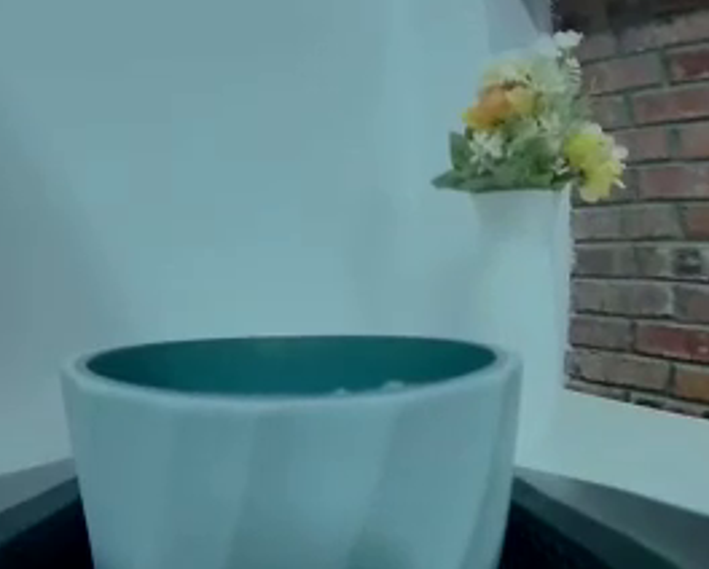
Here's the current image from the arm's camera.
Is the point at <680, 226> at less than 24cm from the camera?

no

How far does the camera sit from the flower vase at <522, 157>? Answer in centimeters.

about 29.1cm

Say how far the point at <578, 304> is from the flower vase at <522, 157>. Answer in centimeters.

about 45.6cm

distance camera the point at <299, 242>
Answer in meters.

about 0.509m

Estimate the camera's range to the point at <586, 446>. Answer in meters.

about 0.358m

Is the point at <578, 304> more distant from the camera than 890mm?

no

